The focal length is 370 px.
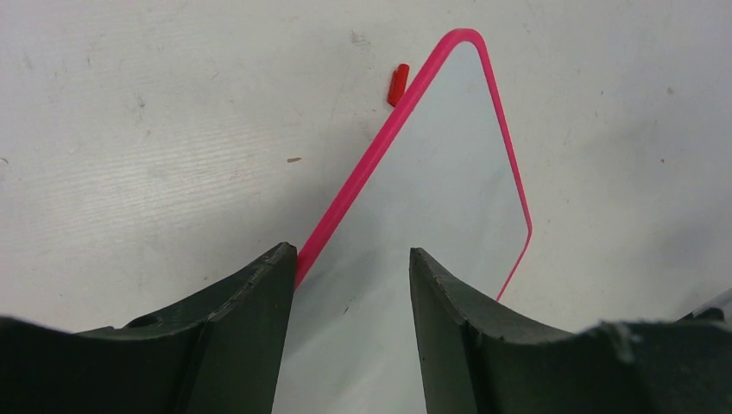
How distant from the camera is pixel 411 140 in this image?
175 mm

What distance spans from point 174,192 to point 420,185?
0.688 ft

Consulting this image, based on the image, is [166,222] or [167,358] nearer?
[167,358]

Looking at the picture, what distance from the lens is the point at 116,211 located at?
0.28 m

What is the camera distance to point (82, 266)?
0.910 ft

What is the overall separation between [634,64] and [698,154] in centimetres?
17.9

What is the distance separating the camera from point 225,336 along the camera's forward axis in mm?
78

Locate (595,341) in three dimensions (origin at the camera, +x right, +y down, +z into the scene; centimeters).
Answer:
(2.1, 1.2, 3.4)

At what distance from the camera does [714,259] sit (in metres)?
0.55

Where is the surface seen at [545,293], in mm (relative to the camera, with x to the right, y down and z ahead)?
(214, 97, 437)

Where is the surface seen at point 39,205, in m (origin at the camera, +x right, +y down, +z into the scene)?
(-0.235, -0.004, 0.267)

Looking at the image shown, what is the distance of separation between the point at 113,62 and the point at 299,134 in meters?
0.15

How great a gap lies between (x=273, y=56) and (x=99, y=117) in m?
0.14

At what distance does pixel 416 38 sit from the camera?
0.37 meters

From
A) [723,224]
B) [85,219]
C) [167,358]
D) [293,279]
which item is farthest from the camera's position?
[723,224]

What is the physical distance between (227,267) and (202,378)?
0.26 meters

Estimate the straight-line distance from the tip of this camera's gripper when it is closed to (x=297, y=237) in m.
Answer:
0.19

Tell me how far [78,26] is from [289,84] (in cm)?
15.8

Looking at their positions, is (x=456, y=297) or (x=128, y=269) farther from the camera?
(x=128, y=269)

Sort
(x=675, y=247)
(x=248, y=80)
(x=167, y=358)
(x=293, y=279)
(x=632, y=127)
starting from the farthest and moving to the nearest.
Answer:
(x=675, y=247) > (x=632, y=127) > (x=248, y=80) > (x=293, y=279) > (x=167, y=358)

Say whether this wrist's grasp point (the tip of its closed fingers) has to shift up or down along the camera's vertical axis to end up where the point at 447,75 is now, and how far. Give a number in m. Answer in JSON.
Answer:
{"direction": "up", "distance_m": 0.082}

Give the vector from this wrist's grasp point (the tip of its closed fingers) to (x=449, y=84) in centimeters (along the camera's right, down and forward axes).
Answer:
(4.6, -7.9, 3.1)

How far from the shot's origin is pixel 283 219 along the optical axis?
0.33 metres

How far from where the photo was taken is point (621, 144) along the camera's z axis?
474 mm

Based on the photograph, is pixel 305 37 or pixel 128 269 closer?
pixel 128 269

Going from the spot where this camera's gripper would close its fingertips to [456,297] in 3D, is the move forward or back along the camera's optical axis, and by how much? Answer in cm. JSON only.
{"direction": "back", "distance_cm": 5.8}

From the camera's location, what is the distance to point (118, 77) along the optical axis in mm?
282
